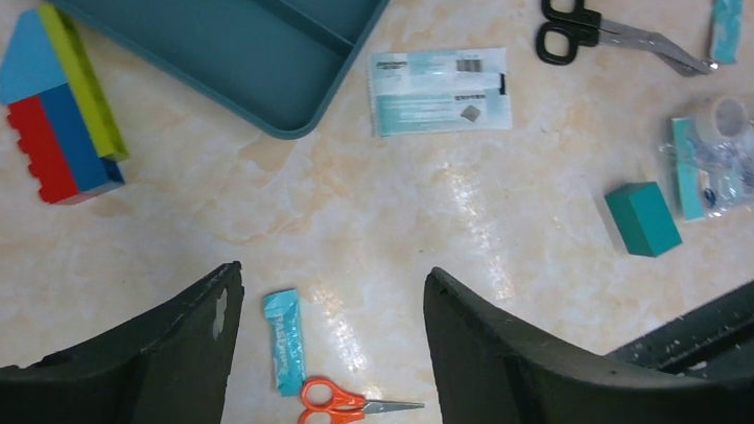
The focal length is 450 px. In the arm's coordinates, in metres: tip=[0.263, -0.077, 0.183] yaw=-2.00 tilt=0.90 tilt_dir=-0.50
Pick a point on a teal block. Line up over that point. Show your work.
Teal block: at (636, 202)
Going straight down, the gripper lands at: (305, 254)
Offset right in the picture ≈ 0.233 m
Offset up in the picture ≈ 0.039 m
Picture right, in the arm's axes = (cos(yaw), sin(yaw)) = (cos(-2.00), sin(-2.00)) = (-0.416, -0.909)
Picture up, in the arm's axes = (-sin(yaw), cos(yaw)) = (0.909, -0.416)
Move = offset right × picture right + offset up × picture up = 0.233 × (-0.416, -0.909) + 0.039 × (0.909, -0.416) = (-0.061, -0.228) m
Goal = tip + move = (0.263, -0.077) + (-0.061, -0.228) = (0.202, -0.305) m
Length of the move = √((-0.061)² + (-0.228)²) = 0.236 m
Lined up to begin with (within 0.02 m)? 0.236 ≥ 0.02, so no
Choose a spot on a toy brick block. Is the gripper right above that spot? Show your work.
Toy brick block: at (83, 81)
Going straight down, the gripper lands at: (305, 254)
Offset right in the picture ≈ -0.137 m
Offset up in the picture ≈ 0.105 m
Picture right, in the arm's axes = (cos(yaw), sin(yaw)) = (cos(-2.00), sin(-2.00)) = (-0.416, -0.909)
Picture up, in the arm's axes = (-sin(yaw), cos(yaw)) = (0.909, -0.416)
Move = offset right × picture right + offset up × picture up = -0.137 × (-0.416, -0.909) + 0.105 × (0.909, -0.416) = (0.152, 0.081) m
Goal = tip + move = (0.263, -0.077) + (0.152, 0.081) = (0.415, 0.004) m
Length of the move = √(0.152² + 0.081²) = 0.172 m
Lined up (within 0.02 m)? 0.172 ≥ 0.02, so no
